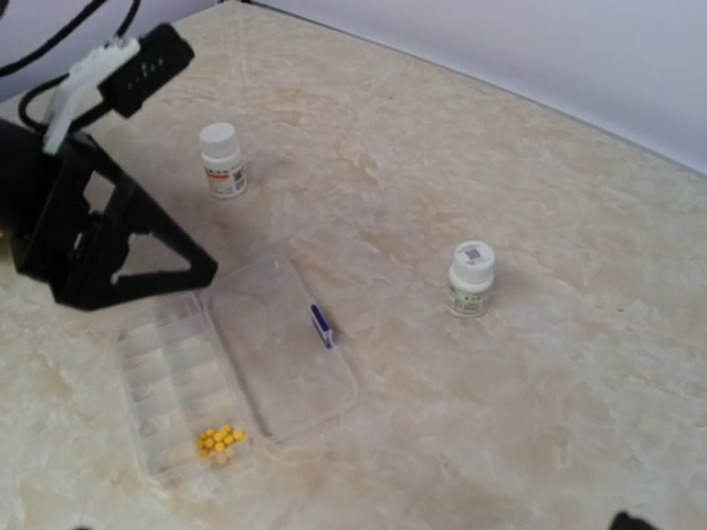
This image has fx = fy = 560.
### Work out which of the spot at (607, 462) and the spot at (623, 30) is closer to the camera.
The spot at (607, 462)

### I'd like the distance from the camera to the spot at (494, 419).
32.8 cm

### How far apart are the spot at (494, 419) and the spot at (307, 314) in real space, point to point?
14.3 cm

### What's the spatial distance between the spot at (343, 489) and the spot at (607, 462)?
15.5 cm

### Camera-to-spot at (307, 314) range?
38.7 cm

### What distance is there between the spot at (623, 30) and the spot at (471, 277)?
34.6 cm

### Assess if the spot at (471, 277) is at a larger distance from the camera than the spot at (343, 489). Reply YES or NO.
YES

